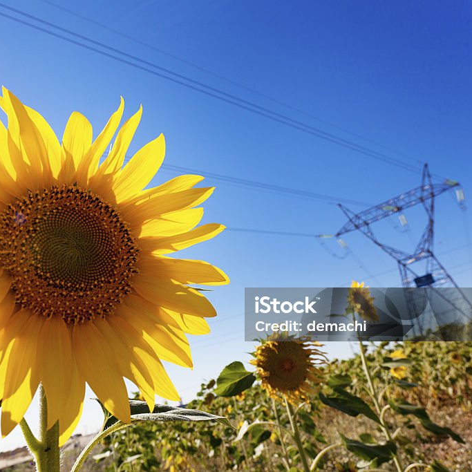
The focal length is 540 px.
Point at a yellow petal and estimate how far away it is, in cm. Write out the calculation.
Location: (21, 374)
Endpoints: (6, 435), (32, 314)
Apparent size = √((32 - 6)² + (435 - 314)²) = 124 px
Physical size ≈ 7.7 cm
Depth = focal length · physical size / apparent size = 540 · 7.7 / 124 = 33.5 cm
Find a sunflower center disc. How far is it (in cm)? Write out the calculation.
Location: (67, 253)
Endpoints: (9, 205), (121, 298)
Apparent size = √((121 - 9)² + (298 - 205)²) = 146 px
Physical size ≈ 10.8 cm
Depth = focal length · physical size / apparent size = 540 · 10.8 / 146 = 39.9 cm
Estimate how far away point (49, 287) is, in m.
0.383
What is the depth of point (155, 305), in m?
0.406
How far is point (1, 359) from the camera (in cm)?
33.7
